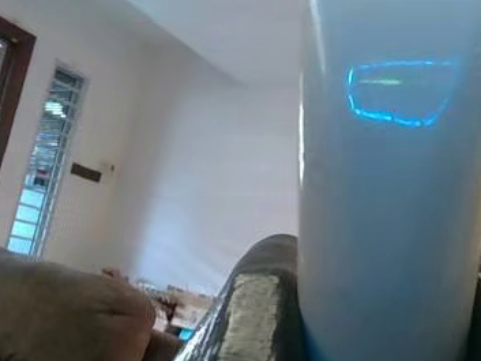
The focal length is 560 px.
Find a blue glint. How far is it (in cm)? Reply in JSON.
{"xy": [427, 87], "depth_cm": 6.1}
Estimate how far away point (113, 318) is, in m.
0.897
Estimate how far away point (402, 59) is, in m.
0.061
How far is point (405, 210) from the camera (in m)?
0.060
